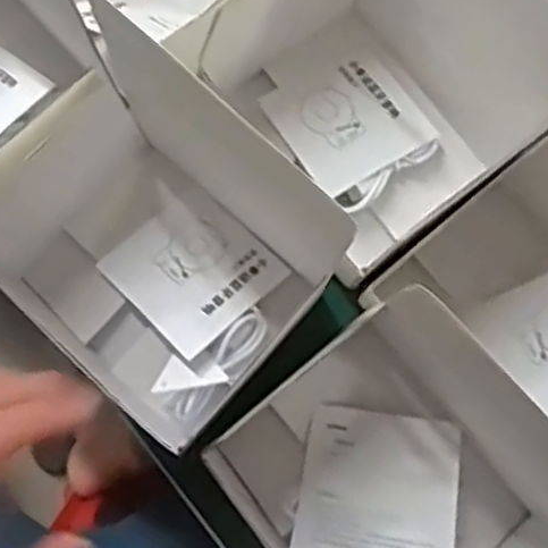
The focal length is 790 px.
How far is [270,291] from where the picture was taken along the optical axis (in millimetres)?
453

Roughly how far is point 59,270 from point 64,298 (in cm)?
1.7

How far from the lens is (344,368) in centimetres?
45.7

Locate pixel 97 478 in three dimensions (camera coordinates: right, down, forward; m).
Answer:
(-0.216, 0.245, 0.994)

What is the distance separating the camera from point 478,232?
468mm

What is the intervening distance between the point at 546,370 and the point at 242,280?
0.172 m

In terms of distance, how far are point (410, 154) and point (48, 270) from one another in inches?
8.87

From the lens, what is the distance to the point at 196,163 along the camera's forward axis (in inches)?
18.24

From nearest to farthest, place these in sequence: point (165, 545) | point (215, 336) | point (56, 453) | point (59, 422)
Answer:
point (59, 422), point (215, 336), point (165, 545), point (56, 453)

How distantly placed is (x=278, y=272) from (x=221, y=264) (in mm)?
33

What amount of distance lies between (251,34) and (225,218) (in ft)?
0.359

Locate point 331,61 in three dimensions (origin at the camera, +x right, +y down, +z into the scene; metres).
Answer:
(0.036, -0.133, 0.484)

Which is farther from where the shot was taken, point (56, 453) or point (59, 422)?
point (56, 453)

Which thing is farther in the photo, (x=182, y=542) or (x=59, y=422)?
(x=182, y=542)

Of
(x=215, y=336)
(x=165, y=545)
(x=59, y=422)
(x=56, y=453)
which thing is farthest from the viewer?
(x=56, y=453)

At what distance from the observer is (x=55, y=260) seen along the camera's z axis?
1.539 feet

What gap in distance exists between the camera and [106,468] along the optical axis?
3.239 ft

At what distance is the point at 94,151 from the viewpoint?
1.502ft

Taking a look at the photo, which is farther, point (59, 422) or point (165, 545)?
point (165, 545)

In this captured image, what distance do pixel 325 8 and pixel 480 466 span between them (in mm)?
284

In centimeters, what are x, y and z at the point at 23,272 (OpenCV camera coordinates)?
(-14.5, -0.1, 45.9)

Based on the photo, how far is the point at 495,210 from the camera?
0.465 meters

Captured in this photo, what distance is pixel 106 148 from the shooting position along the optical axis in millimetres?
461
